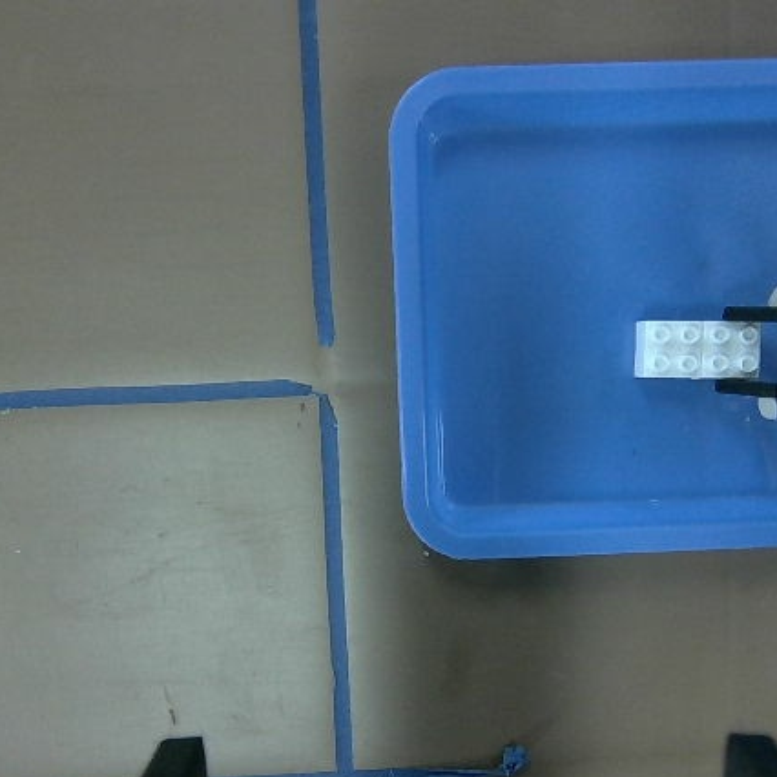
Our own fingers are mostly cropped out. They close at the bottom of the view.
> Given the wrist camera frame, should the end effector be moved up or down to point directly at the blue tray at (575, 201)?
up
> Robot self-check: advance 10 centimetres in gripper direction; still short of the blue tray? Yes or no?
yes
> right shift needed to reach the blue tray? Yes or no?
yes
